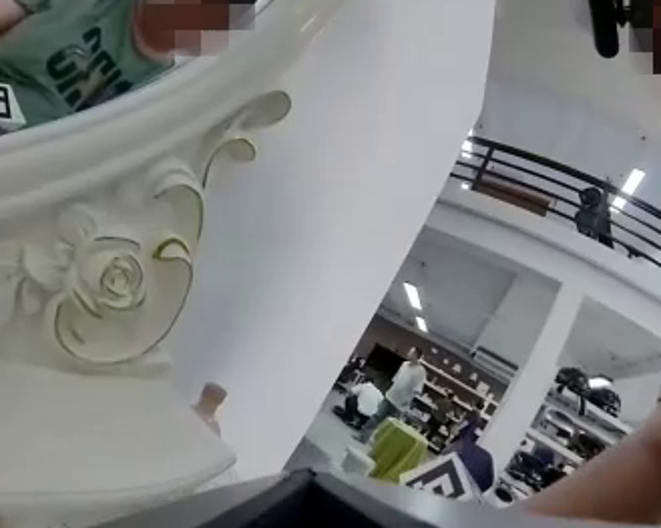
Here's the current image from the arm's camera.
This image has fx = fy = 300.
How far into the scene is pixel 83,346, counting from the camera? Roughly 20.0 cm
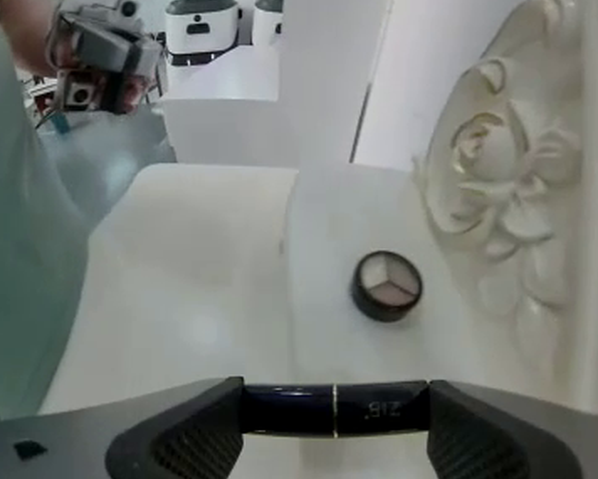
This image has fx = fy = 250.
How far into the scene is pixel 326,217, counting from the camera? Roughly 22.4 cm
